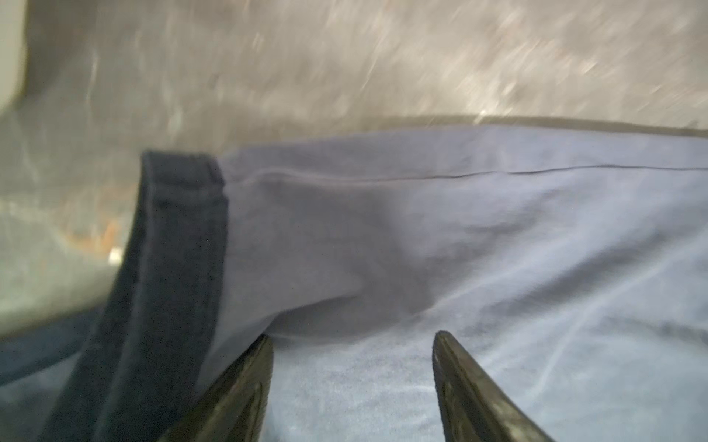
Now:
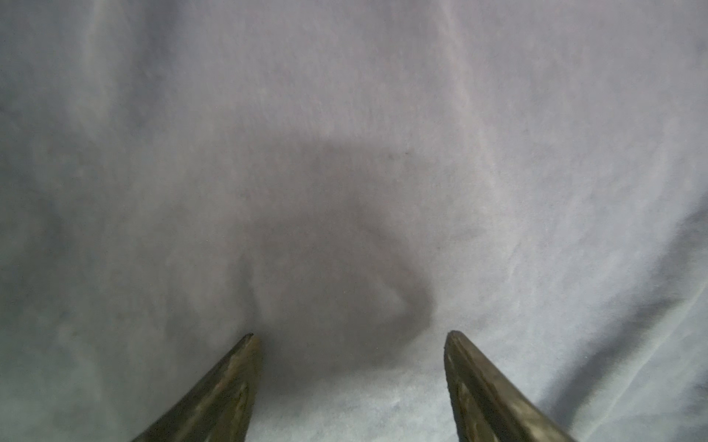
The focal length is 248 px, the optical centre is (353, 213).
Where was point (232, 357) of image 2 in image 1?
on the gripper
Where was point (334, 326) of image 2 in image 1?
out of view
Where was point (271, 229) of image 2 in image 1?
out of view
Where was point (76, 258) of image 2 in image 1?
out of view
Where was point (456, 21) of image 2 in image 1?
out of view
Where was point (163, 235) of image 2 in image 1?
out of view
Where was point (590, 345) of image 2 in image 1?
out of view
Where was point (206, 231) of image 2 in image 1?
out of view
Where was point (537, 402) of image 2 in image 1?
out of view
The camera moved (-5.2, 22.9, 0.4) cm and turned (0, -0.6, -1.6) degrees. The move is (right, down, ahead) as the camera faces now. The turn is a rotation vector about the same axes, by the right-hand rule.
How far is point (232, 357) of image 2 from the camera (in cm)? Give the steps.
In image 1: it moves with the camera, so can't triangulate
Depth: about 7.7 cm
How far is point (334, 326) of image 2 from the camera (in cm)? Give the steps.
In image 1: out of view, so can't triangulate
Depth: about 11.2 cm
